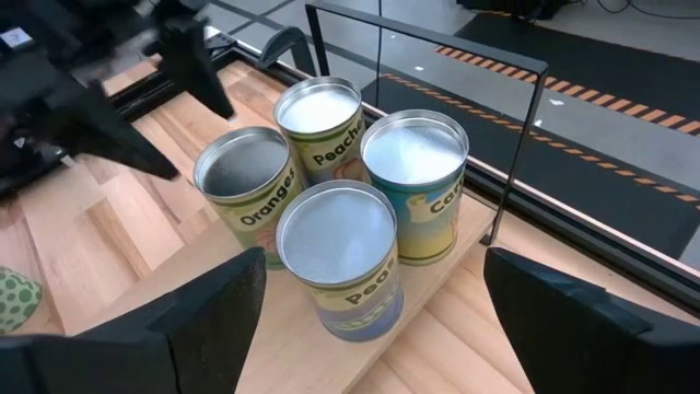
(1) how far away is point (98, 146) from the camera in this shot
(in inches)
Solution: 8.7 in
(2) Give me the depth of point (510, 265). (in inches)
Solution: 3.6 in
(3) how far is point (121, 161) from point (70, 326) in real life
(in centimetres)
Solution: 23.4 cm
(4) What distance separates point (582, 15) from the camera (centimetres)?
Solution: 206.1 cm
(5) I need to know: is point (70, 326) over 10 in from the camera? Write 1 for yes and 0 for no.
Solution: 1
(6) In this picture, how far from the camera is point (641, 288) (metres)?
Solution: 0.284 m
